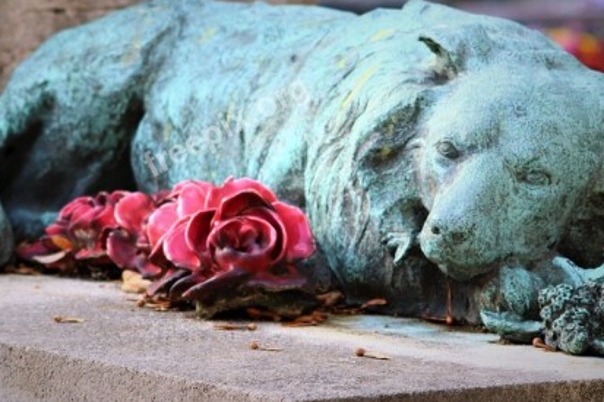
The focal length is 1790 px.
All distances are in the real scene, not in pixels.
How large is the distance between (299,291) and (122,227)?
28.6 inches

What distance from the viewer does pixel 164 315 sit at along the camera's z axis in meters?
4.41

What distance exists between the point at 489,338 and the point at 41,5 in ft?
9.74

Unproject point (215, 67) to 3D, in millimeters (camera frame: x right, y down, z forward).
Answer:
(-250, -385, 5174)

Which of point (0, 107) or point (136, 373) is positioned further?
point (0, 107)

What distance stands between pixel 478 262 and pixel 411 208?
0.26m

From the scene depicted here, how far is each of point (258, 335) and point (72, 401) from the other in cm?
50

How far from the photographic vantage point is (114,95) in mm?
5398

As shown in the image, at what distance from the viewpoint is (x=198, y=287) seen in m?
4.32

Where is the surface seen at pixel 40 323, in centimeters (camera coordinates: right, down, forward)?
(-63, 29, 429)

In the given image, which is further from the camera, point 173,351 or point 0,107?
point 0,107

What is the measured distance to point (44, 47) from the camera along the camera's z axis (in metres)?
5.69

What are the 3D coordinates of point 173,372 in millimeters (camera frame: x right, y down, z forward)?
(-267, 355, 3713)

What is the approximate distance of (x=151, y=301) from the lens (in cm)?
455

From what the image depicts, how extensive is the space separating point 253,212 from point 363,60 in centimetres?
55

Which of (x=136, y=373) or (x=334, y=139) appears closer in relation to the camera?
(x=136, y=373)

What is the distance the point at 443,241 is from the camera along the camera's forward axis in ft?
13.4

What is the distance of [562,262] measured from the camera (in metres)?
4.24

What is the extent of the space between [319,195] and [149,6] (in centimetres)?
148

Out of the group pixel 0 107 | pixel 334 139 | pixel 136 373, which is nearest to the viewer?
pixel 136 373

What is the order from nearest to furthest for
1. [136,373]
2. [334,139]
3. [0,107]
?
[136,373] → [334,139] → [0,107]

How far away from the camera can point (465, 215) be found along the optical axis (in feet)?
13.3

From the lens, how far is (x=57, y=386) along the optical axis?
12.9ft
